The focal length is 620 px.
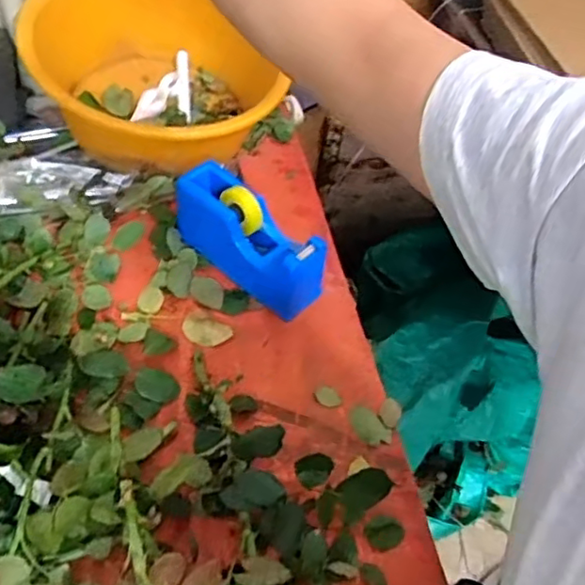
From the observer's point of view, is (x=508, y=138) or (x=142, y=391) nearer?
(x=508, y=138)

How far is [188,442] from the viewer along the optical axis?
637 mm

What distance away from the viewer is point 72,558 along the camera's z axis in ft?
1.80

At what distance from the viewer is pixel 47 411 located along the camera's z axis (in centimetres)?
61.0

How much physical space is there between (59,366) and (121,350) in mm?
70

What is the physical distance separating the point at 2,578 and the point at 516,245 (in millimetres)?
460

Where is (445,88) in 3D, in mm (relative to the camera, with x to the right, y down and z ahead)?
(81, -108, 325)

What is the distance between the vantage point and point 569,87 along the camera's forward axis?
0.30 meters

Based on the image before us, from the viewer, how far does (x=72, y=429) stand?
0.59m

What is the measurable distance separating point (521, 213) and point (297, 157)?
2.192ft

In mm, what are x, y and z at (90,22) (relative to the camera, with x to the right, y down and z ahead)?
(-305, -409, 931)

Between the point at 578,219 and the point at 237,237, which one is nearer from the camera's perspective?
the point at 578,219

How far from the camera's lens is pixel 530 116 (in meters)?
0.30

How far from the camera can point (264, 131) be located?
96.7 centimetres

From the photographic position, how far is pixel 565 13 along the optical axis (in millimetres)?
1109

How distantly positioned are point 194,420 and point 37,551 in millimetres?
193

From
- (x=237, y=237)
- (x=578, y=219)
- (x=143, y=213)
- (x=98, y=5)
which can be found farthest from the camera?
(x=98, y=5)

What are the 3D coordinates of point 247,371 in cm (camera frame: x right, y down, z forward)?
(-5.1, 9.1, 70.1)

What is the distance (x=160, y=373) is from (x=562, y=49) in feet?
3.33

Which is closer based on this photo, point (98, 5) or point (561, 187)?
point (561, 187)

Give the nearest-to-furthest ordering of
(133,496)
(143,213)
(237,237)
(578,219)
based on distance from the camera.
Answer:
(578,219) → (133,496) → (237,237) → (143,213)

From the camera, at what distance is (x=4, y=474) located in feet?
1.68

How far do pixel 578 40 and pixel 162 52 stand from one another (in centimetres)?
78.2
